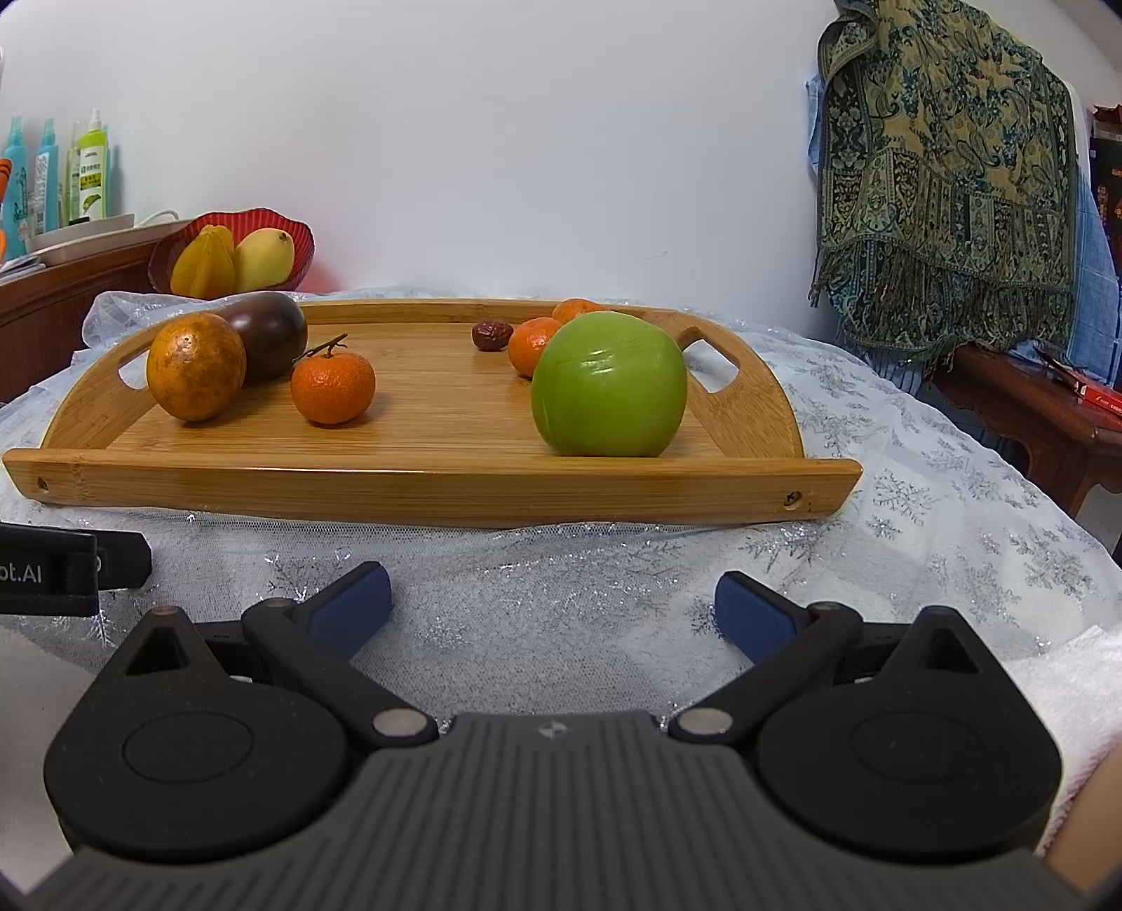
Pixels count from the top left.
Compute the depth of the dark purple fruit @ column 271, row 324 in camera coordinates.
A. 9.0 cm B. 25.1 cm C. 15.0 cm
Answer: B. 25.1 cm
Edge to edge, how wide is the round green apple?
A. 3.4 cm B. 5.6 cm
Answer: B. 5.6 cm
What's the distance from my viewpoint to the bamboo tray?
A. 9.5 cm B. 16.4 cm C. 5.6 cm
Answer: B. 16.4 cm
The round green apple vs the orange @ column 524, row 349, which is nearer the lens?
A. the round green apple B. the orange
Answer: A. the round green apple
